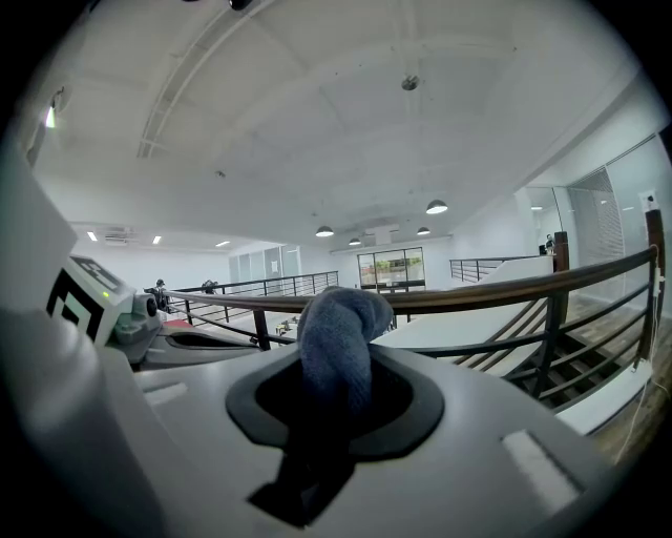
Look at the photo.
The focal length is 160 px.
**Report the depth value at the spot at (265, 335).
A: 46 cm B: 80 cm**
B

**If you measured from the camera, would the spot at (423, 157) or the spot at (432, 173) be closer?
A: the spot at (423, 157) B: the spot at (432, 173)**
A

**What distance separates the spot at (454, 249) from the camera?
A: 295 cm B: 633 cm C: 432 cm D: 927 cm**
B

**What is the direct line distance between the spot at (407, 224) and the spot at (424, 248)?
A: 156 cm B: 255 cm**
A

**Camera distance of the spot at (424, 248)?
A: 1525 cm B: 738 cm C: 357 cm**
B

